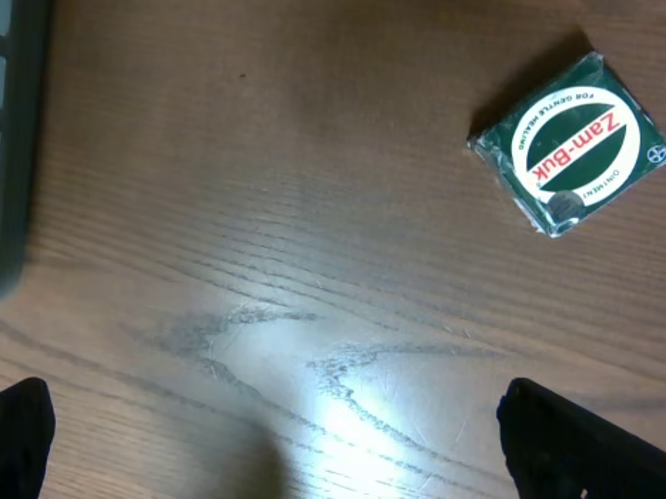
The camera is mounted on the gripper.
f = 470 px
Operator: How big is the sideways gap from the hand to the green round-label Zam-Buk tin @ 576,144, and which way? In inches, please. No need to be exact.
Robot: 6 in right.
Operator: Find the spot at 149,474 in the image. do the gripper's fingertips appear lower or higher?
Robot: Higher.
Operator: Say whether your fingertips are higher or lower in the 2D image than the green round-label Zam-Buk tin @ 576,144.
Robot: Lower.
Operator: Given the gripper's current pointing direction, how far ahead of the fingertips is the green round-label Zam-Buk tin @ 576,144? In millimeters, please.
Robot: 143 mm.
